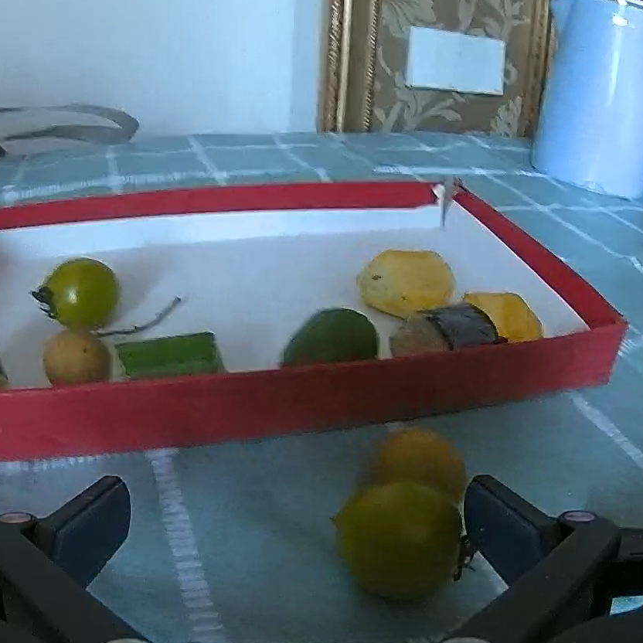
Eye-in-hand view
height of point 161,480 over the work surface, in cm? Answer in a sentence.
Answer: Relative to the work surface, the height of point 161,480 is 0.0 cm.
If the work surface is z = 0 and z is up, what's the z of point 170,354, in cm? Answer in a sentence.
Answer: Point 170,354 is 3.3 cm above the work surface.
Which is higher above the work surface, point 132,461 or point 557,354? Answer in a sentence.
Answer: The one that's higher is point 557,354.
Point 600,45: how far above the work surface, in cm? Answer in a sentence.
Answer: Measured up from the work surface, point 600,45 is at 16.4 cm.
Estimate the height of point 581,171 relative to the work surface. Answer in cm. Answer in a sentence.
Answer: Relative to the work surface, the height of point 581,171 is 1.5 cm.
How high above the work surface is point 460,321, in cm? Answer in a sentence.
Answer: Measured up from the work surface, point 460,321 is at 3.5 cm.
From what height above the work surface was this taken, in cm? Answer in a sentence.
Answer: The camera is 14.4 cm above the work surface.
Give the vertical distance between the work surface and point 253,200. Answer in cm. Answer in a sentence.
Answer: Relative to the work surface, the height of point 253,200 is 2.6 cm.
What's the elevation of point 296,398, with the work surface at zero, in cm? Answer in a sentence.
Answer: Relative to the work surface, the height of point 296,398 is 2.0 cm.
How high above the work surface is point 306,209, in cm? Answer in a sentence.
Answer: Measured up from the work surface, point 306,209 is at 1.9 cm.
